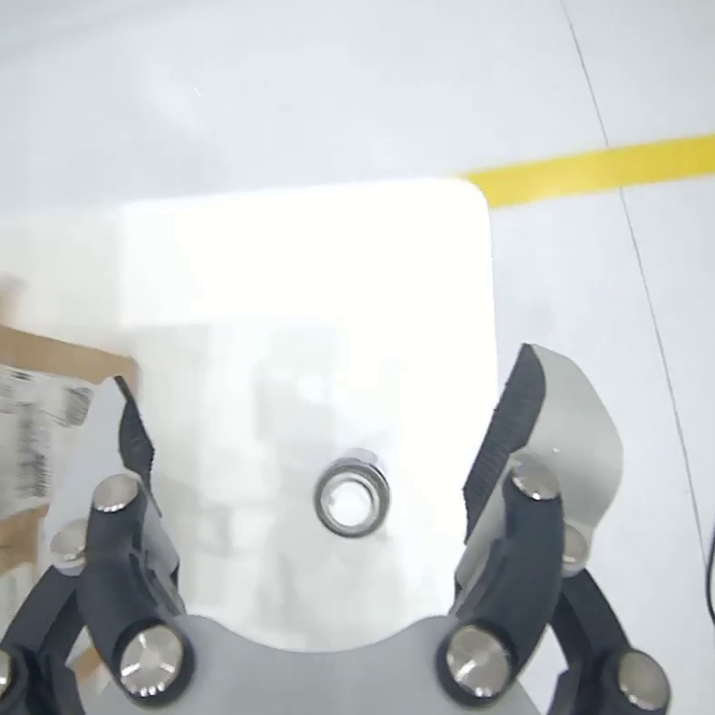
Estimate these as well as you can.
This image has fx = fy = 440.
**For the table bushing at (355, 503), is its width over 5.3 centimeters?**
No

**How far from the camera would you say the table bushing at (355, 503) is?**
Roughly 9.3 inches.

